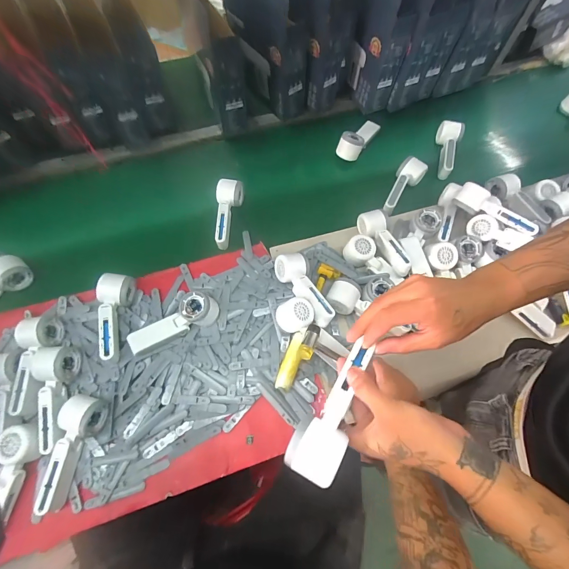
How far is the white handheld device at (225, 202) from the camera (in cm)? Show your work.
Edges: (227, 179), (225, 250)
True span ≈ 16.1 cm
Span in the image = √((227 - 225)² + (250 - 179)²) = 71 px
Focal length ≈ 330 px
Depth = focal length · true span / span in the image = 330 · 16.1 / 71 = 74.8 cm
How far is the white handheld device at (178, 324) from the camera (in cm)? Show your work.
Edges: (127, 342), (216, 301)
True span ≈ 18.0 cm
Span in the image = √((216 - 127)² + (342 - 301)²) = 98 px
Depth = focal length · true span / span in the image = 330 · 18.0 / 98 = 60.6 cm
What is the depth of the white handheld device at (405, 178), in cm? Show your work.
Edges: (419, 159), (384, 212)
True span ≈ 15.2 cm
Span in the image = √((419 - 384)² + (212 - 159)²) = 64 px
Depth = focal length · true span / span in the image = 330 · 15.2 / 64 = 78.4 cm
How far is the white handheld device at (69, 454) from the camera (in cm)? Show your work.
Edges: (93, 397), (35, 516)
True span ≈ 21.3 cm
Span in the image = √((93 - 35)² + (516 - 397)²) = 132 px
Depth = focal length · true span / span in the image = 330 · 21.3 / 132 = 53.2 cm
